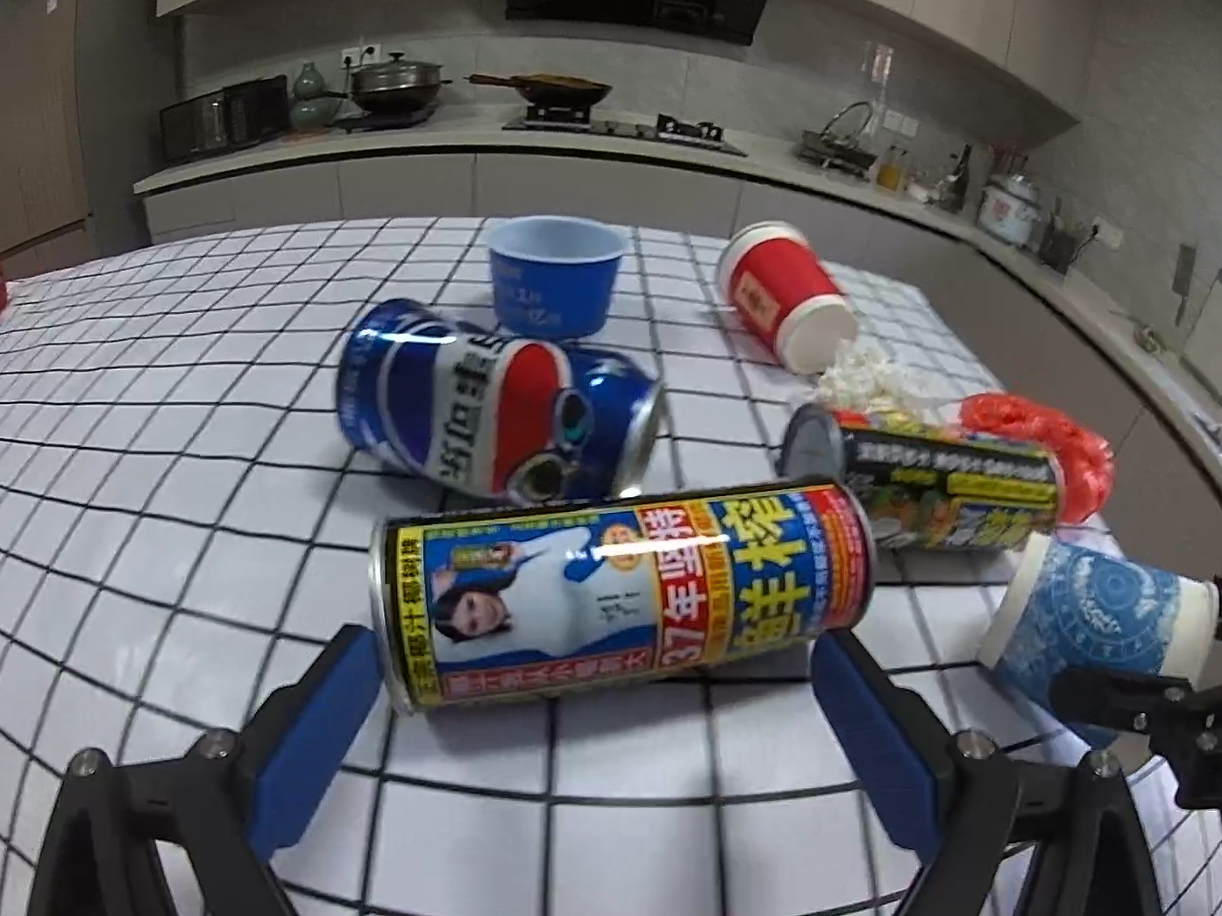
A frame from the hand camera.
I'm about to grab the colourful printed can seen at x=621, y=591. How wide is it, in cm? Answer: I'd put it at 4.6 cm.
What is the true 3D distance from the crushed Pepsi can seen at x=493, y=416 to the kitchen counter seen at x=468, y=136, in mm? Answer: approx 1525 mm
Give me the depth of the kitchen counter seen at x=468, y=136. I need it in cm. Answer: 128.6 cm from the camera.
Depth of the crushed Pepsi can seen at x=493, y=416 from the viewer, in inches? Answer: Roughly 6.3 in.
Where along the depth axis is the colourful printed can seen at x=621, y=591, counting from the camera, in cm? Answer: The camera is 12.2 cm from the colourful printed can seen at x=621, y=591.
